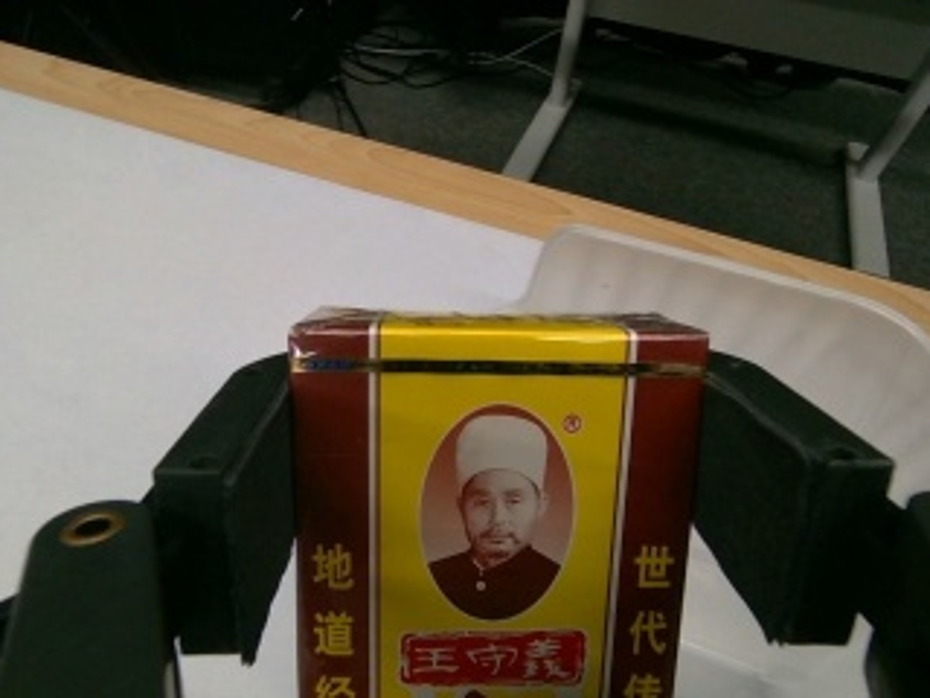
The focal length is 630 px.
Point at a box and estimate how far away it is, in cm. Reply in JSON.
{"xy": [495, 431], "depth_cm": 8.8}
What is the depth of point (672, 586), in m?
0.092
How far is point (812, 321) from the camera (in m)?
0.208
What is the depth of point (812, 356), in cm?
21.7
